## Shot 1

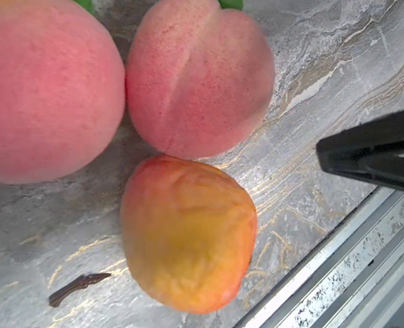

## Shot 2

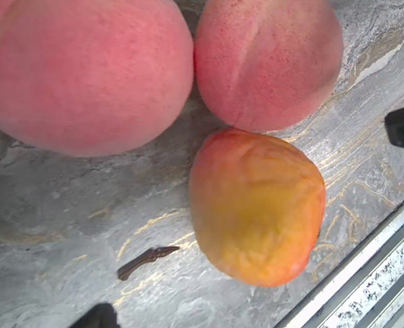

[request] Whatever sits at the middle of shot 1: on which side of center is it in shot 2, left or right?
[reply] Right.
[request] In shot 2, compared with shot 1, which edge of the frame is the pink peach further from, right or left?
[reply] Left.
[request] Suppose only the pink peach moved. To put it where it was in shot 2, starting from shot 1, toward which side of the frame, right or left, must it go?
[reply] Right.
